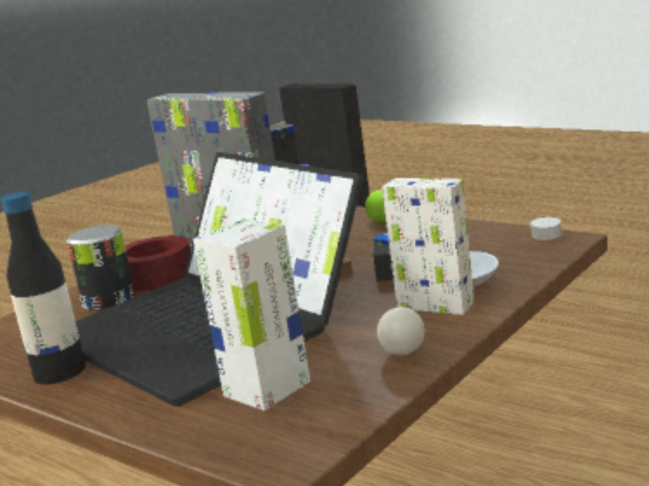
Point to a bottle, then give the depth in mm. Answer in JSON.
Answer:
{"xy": [40, 298], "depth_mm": 1078}

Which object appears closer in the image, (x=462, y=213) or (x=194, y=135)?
(x=462, y=213)

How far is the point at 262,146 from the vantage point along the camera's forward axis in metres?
1.367

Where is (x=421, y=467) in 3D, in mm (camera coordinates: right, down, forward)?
(270, 619, 2369)

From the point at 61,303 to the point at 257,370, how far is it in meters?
0.291

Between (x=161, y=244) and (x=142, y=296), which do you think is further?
(x=161, y=244)

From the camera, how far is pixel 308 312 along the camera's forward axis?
1.145 metres

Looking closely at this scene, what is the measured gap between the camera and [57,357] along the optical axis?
1.104 m

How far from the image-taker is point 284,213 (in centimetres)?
121.4

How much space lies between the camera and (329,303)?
112.2 centimetres

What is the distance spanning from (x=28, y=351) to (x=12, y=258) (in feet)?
0.389

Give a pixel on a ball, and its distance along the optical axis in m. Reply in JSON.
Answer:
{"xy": [400, 331], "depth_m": 0.996}

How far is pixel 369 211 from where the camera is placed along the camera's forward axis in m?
1.489

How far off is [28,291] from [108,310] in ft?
0.708

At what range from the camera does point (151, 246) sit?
144.4 cm

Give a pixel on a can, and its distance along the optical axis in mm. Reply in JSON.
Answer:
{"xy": [101, 267], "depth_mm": 1291}

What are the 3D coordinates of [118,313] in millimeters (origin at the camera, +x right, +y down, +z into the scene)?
(-281, 97, 1263)

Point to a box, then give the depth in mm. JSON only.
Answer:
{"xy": [253, 312], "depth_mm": 928}

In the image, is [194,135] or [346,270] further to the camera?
[194,135]

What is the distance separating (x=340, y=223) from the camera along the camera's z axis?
1.128m

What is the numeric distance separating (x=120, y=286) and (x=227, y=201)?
194mm
